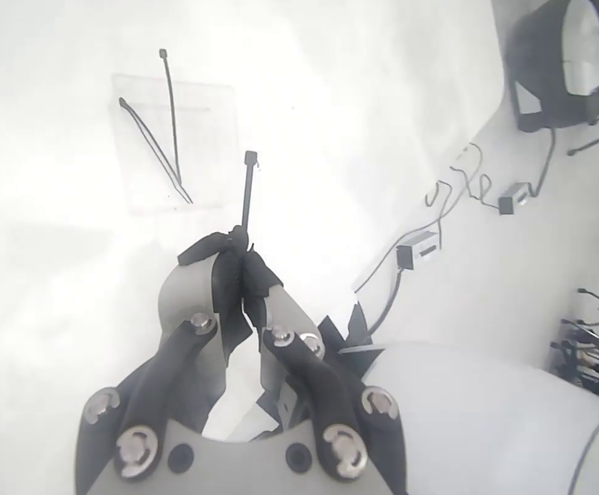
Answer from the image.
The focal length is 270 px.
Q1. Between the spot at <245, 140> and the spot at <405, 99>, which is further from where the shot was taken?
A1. spot at <405, 99>

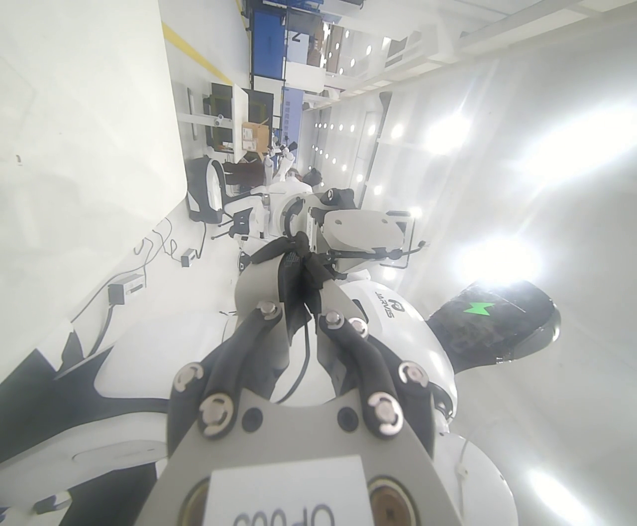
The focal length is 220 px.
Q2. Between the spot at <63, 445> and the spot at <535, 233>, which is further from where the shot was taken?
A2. spot at <535, 233>

